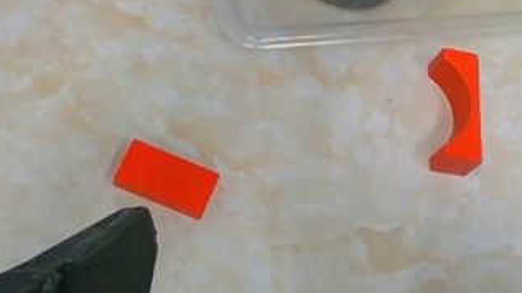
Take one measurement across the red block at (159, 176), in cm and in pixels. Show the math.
True span ≈ 4.9 cm
Edge pixels: (122, 161), (209, 197)
Apparent span = √((209 − 122)² + (197 − 161)²) = 94 px
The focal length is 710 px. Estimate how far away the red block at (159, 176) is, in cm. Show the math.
Depth = focal length × true span / apparent span = 710 × 4.9 / 94 = 37.0 cm
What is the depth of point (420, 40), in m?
0.478
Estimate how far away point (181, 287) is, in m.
0.371
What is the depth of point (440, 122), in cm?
45.7
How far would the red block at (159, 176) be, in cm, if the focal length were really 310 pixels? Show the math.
Depth = focal length × true span / apparent span = 310 × 4.9 / 94 = 16.2 cm
